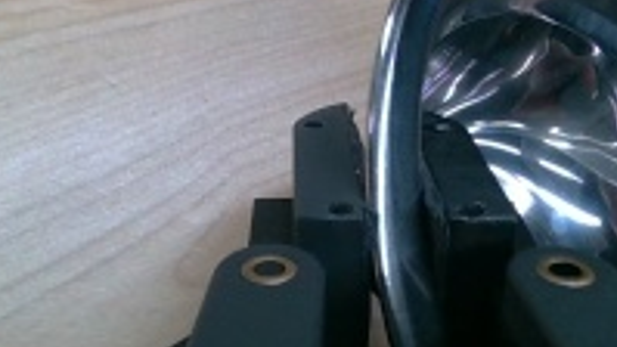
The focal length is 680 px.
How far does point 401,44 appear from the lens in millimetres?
95

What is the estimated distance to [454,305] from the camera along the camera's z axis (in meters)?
0.081

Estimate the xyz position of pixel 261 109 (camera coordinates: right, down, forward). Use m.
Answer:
(-0.010, -0.014, 0.146)

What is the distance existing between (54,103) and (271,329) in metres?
0.080

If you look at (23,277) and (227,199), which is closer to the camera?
(23,277)

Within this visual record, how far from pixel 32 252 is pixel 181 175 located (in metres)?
0.031

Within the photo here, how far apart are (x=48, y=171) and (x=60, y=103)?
14mm

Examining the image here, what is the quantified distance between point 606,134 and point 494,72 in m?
0.037

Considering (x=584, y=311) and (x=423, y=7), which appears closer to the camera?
(x=584, y=311)

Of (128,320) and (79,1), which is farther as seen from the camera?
(79,1)

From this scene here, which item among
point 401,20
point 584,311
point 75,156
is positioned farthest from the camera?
point 75,156

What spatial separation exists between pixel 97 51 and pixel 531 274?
0.318ft

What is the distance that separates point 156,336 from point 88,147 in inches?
1.44

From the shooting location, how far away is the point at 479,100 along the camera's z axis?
0.549 feet

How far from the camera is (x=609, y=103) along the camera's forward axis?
178mm

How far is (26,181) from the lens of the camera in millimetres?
117

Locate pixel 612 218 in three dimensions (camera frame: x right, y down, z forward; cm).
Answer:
(7.8, 1.1, 17.3)

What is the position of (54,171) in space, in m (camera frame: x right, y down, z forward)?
(-0.045, 0.000, 0.120)

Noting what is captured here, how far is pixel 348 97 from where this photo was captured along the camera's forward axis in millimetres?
159

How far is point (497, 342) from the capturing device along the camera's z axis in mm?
79

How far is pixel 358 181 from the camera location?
0.291 feet

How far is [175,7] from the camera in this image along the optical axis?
0.481ft

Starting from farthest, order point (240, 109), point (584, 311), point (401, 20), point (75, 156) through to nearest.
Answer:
point (240, 109)
point (75, 156)
point (401, 20)
point (584, 311)
